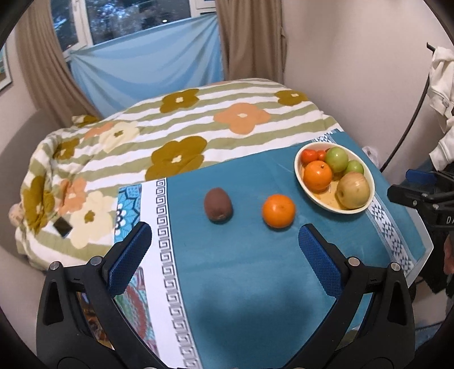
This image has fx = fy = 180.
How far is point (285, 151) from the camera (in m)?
0.41
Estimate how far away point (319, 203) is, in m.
0.27
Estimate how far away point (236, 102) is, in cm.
96.0
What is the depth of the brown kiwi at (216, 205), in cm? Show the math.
Actual span ≈ 4.9 cm
Edge pixels: (204, 209), (231, 202)
Span in pixels = √((231 - 204)² + (209 - 202)²) = 28 px
Distance = focal length × actual span / span in pixels = 180 × 4.9 / 28 = 31.5 cm
